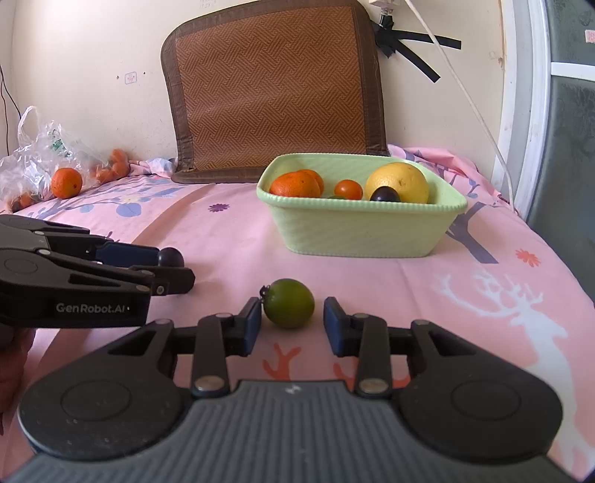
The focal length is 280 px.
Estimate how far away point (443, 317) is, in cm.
15.3
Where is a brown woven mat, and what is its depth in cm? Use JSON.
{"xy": [275, 97], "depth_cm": 42.3}
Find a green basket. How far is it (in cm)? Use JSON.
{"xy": [357, 232], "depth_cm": 19.9}
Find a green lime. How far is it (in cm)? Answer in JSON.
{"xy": [289, 303], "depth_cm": 13.3}
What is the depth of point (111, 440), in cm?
3.3
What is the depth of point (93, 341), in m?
0.137
